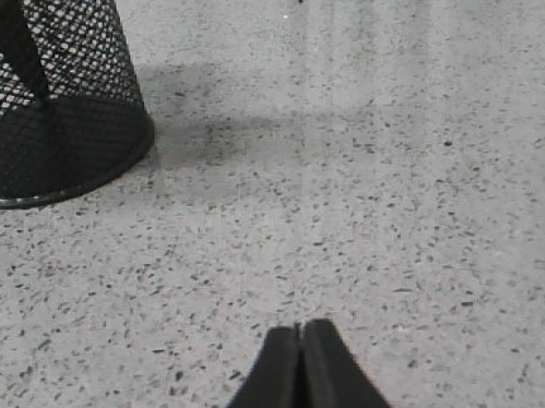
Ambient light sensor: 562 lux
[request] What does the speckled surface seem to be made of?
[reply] Stone, or something stone-like
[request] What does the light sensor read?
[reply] The ambient light sensor reads 562 lux.
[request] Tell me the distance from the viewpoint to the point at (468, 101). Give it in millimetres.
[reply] 260 mm
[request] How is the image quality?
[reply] Somewhat soft and low resolution
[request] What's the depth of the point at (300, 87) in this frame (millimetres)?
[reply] 287 mm
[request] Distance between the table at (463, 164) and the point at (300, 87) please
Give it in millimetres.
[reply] 93 mm
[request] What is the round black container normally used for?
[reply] Holding small items, such as pens
